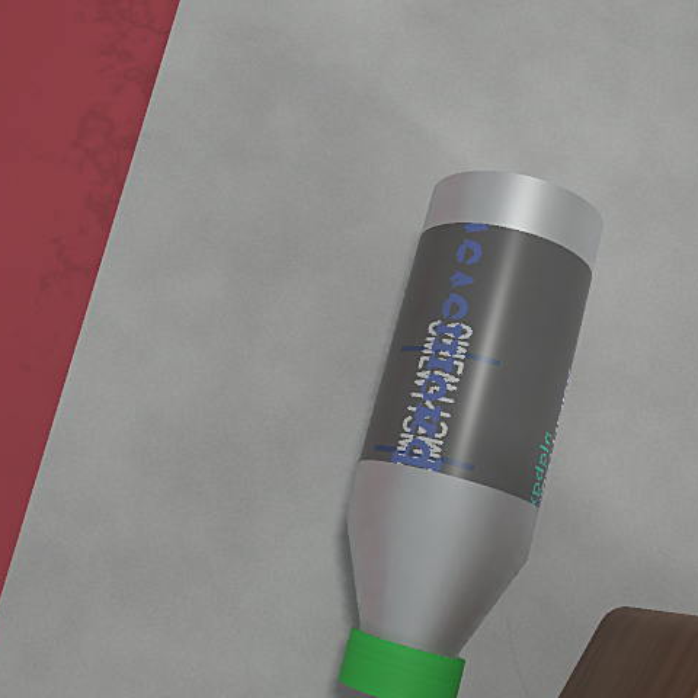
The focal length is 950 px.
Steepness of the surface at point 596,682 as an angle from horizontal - 90 degrees
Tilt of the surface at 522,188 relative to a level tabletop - 5 degrees
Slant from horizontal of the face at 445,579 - 25 degrees
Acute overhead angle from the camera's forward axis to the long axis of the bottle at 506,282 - 15 degrees
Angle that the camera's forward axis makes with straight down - 13 degrees
